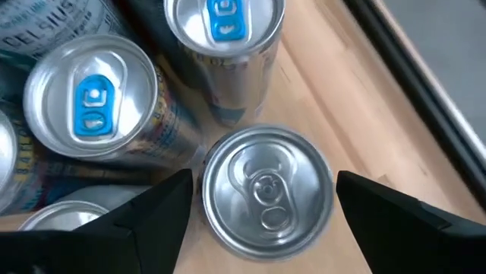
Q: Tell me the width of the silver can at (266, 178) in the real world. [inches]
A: 2.1
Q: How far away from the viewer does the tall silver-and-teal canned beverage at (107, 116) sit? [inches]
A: 3.8
